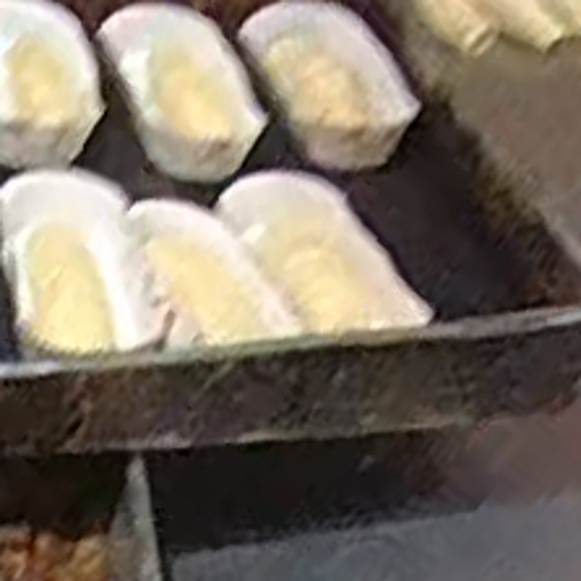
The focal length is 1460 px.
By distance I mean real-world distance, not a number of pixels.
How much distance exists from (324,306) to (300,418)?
0.09 metres

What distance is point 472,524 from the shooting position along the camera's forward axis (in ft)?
2.32

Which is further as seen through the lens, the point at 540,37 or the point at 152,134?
the point at 540,37

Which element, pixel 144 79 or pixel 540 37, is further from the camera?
pixel 540 37

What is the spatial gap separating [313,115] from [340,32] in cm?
7.0

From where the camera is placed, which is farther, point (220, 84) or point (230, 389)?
point (220, 84)

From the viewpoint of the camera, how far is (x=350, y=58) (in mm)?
874

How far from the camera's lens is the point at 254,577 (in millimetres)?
653

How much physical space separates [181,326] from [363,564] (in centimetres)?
14.0

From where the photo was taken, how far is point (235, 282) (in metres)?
0.70

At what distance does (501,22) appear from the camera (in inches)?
42.24

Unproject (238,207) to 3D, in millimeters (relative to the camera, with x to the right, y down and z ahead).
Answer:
(-26, -41, 738)

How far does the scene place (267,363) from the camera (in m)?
0.59

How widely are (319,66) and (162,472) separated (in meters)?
0.31

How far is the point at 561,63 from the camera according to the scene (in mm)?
1070

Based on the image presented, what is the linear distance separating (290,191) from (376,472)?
5.81 inches

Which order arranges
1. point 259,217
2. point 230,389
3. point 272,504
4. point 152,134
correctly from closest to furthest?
point 230,389
point 272,504
point 259,217
point 152,134

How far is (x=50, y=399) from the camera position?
1.897 ft

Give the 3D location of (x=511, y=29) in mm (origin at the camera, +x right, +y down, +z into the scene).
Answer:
(153, -181, 1073)

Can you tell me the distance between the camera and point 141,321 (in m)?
0.65

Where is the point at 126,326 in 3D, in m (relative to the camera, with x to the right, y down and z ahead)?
(-0.073, 0.016, 0.653)

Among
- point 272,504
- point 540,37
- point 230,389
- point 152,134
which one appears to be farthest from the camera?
point 540,37

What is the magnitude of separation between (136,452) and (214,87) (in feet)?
1.03
